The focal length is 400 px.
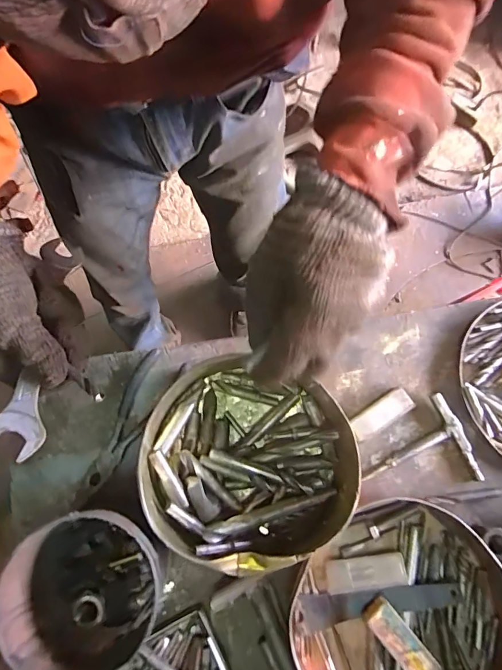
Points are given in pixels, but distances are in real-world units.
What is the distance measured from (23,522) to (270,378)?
306 millimetres

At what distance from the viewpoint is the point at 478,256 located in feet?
4.118

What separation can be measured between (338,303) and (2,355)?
0.260m

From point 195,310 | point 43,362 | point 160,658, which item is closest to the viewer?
point 43,362

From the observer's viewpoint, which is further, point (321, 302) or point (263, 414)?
point (263, 414)

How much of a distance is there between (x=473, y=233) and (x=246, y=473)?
1.169 meters

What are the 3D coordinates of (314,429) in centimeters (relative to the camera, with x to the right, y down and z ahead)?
(6.5, 9.7, 41.3)

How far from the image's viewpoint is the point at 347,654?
377 mm

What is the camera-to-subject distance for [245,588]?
0.370 m

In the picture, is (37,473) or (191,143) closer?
(37,473)

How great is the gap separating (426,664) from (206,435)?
0.283 m

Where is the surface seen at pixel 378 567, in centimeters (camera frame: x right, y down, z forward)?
(12.2, 22.3, 38.5)

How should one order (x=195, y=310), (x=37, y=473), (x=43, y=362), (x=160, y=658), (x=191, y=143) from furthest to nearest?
(x=195, y=310) > (x=191, y=143) > (x=37, y=473) > (x=160, y=658) > (x=43, y=362)

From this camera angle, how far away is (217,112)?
1.399ft

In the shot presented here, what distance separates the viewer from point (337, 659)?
1.228ft

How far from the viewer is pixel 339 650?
377mm

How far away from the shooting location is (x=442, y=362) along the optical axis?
1.527ft

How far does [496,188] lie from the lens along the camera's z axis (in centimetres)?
128.4

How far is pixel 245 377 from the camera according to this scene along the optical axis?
1.429 feet

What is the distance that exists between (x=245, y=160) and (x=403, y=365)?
324 millimetres

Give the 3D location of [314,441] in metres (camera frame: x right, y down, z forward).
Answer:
(0.063, 0.105, 0.396)

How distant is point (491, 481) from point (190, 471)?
313 mm

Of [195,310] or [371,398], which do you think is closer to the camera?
[371,398]
